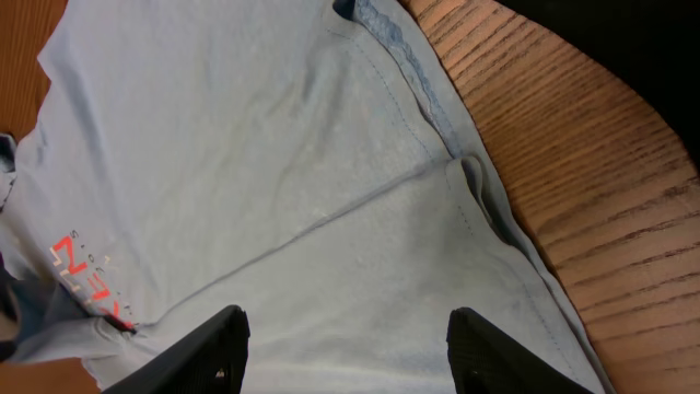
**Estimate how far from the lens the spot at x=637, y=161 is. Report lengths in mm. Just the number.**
128

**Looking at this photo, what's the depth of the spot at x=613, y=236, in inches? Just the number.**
5.6

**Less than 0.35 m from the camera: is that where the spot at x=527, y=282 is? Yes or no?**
Yes

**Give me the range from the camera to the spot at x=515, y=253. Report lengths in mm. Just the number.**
163

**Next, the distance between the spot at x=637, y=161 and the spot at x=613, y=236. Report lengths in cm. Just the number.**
3.2

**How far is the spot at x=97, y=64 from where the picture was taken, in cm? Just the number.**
25.5

